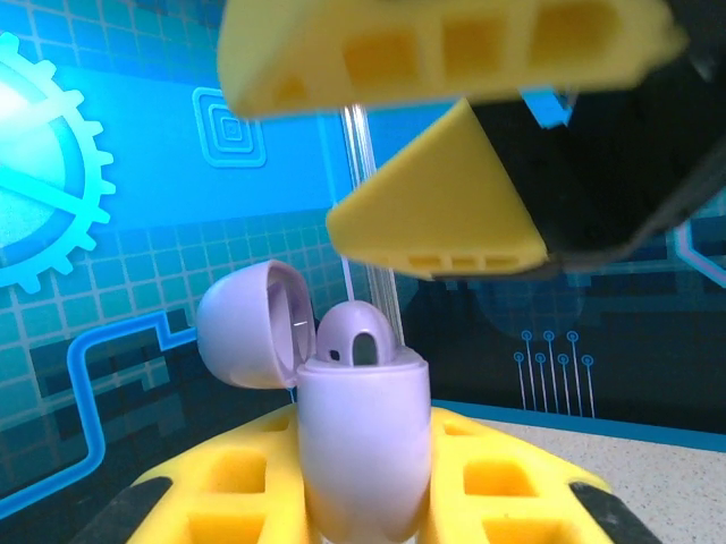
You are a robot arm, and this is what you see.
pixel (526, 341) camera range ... 75.1 cm
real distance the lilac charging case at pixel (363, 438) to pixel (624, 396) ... 75.0 cm
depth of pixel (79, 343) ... 48.4 cm
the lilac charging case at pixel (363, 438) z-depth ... 6.1 cm
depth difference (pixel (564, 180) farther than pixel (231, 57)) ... 6.2 cm
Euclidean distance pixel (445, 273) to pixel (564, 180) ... 4.3 cm
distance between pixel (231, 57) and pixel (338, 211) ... 7.3 cm
